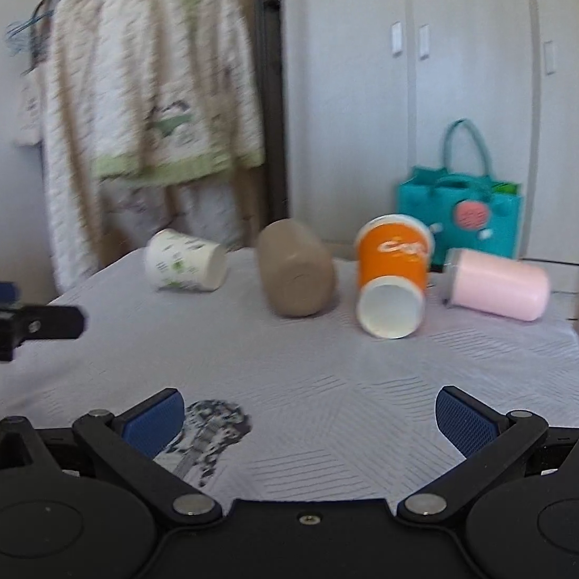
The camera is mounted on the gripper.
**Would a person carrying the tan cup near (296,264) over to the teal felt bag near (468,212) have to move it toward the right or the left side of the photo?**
right

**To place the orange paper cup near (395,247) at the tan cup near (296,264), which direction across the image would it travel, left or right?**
left

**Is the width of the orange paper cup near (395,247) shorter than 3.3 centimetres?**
No

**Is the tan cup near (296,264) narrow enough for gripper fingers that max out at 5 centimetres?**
No

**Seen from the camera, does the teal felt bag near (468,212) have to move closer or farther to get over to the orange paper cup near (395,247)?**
closer

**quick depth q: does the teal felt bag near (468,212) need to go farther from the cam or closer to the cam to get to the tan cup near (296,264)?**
closer

